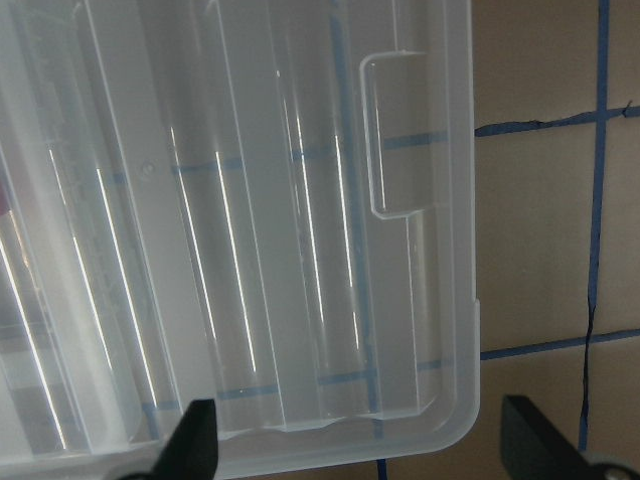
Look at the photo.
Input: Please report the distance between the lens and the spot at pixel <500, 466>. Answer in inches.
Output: 21.5 inches.
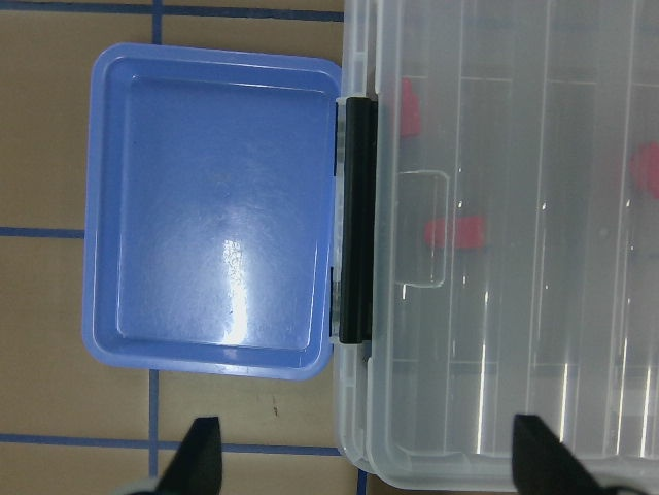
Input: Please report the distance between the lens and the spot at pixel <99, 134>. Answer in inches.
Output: 19.0 inches.
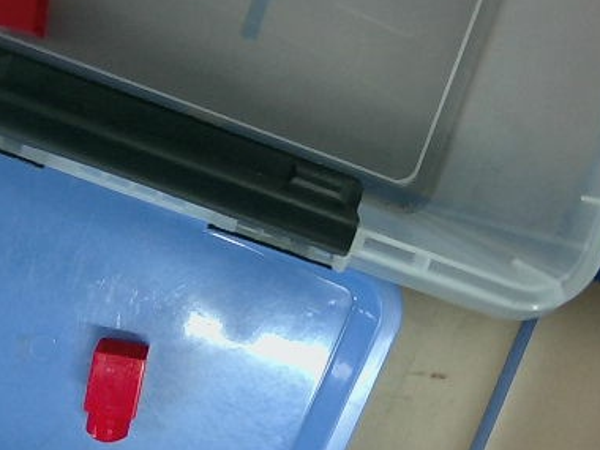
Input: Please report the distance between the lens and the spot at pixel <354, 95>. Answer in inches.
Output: 17.9 inches.
